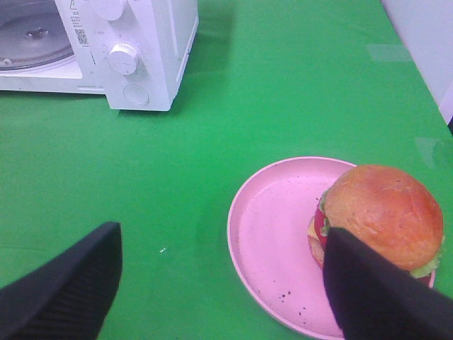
Q: How much farther forward along the gripper's axis is the plate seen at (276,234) than the fingertips?
A: About 23.8 centimetres.
Q: Estimate depth: the burger.
A: About 30.6 centimetres.
Q: From the jaws, how far left or right is the burger?
A: Right 13.4 centimetres.
Q: lateral offset of the plate from the end effector's fingertips.
A: Right 6.1 centimetres.
